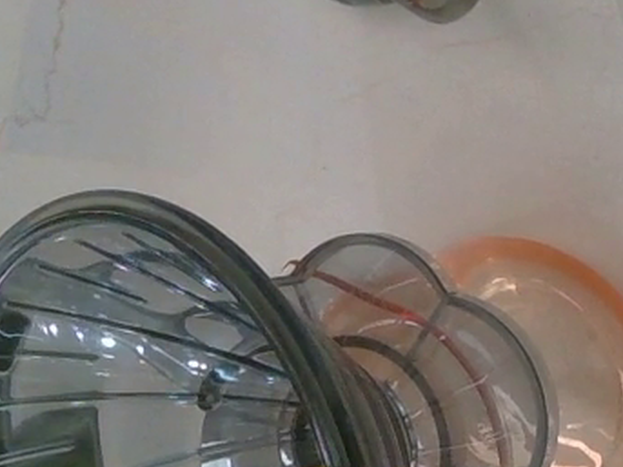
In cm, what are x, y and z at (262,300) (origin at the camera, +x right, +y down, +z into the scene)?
(-0.6, 0.9, 9.1)

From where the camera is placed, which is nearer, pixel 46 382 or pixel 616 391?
pixel 46 382

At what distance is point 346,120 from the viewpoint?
28.7cm

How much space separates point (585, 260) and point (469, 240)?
0.042m

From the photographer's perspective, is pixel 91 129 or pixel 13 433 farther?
pixel 91 129

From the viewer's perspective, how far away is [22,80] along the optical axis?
452 mm

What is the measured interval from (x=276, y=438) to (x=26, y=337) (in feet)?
0.174

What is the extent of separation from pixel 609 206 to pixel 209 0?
0.212 meters

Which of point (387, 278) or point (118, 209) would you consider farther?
point (387, 278)

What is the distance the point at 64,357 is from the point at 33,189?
322 mm

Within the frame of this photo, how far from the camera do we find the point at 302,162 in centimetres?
30.2

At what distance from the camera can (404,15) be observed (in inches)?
10.58

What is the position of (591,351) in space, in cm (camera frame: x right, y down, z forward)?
(8.9, 3.7, 21.9)

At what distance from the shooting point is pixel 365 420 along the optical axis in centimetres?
8.7

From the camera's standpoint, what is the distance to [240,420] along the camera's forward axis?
5.74 inches

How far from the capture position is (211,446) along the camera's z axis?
0.148 m

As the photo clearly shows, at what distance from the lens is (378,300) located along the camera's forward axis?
0.163 metres

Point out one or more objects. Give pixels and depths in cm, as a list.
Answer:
- dripper [98, 420]: 15.1 cm
